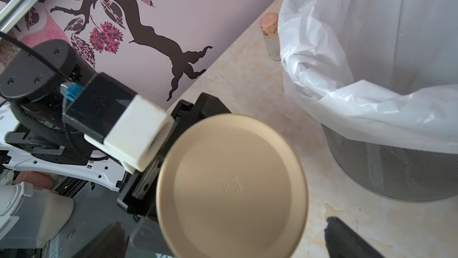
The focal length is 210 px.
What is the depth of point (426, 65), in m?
0.292
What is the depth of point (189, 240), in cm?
10.0
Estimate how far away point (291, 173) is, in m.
0.108
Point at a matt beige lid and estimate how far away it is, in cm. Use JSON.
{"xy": [233, 189], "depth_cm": 10.7}
